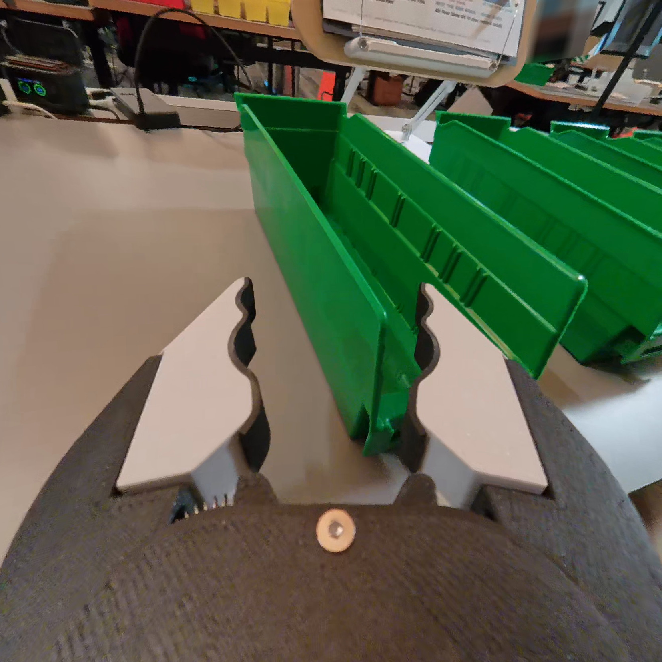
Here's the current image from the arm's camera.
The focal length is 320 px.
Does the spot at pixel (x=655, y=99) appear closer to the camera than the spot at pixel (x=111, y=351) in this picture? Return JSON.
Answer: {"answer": false}
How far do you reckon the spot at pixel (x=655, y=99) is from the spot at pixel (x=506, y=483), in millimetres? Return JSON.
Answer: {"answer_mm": 4042}
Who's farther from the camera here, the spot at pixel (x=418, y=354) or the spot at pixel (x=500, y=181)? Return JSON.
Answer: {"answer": "spot at pixel (x=500, y=181)"}
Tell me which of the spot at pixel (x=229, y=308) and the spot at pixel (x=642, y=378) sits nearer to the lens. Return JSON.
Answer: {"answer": "spot at pixel (x=229, y=308)"}
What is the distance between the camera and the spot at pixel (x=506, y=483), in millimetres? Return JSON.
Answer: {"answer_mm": 62}
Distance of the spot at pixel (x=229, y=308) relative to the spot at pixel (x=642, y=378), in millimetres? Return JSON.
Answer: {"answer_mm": 311}
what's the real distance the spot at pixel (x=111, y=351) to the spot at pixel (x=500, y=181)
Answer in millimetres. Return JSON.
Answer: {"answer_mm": 334}
